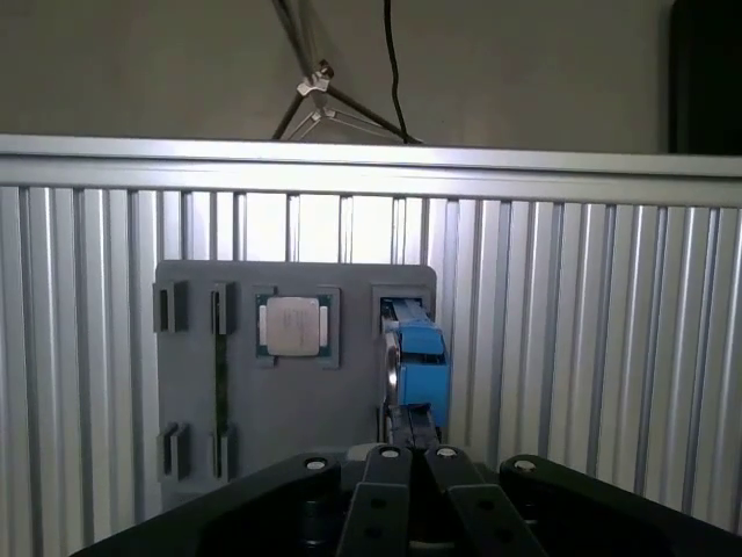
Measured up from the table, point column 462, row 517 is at 26 cm.
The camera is 34 cm above the table.
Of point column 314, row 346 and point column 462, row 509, point column 462, row 509 is higher.
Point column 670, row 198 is 0 cm above the table.
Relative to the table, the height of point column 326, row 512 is 25 cm.
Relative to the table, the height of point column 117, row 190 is 0 cm.
